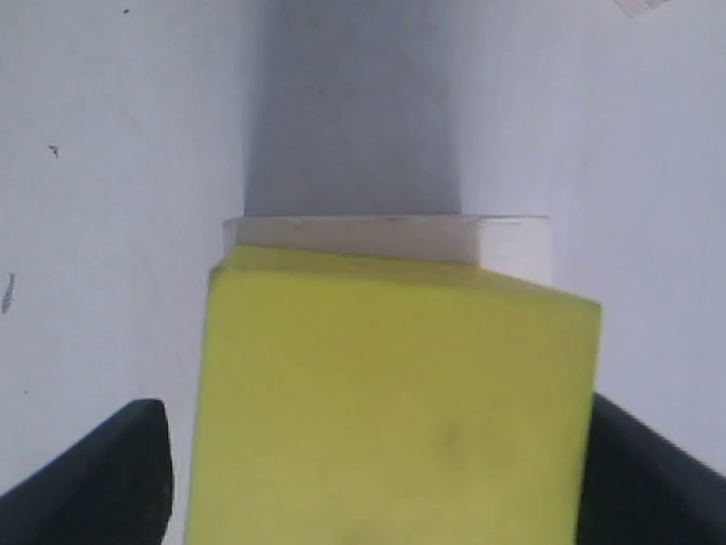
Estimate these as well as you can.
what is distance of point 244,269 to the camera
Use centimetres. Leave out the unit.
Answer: 9.6
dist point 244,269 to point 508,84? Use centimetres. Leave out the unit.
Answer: 17.7
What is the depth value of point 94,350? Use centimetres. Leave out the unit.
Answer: 23.0
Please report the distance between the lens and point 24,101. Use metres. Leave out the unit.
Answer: 0.221
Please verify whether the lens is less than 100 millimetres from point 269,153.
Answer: no
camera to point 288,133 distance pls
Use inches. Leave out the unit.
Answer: 9.2
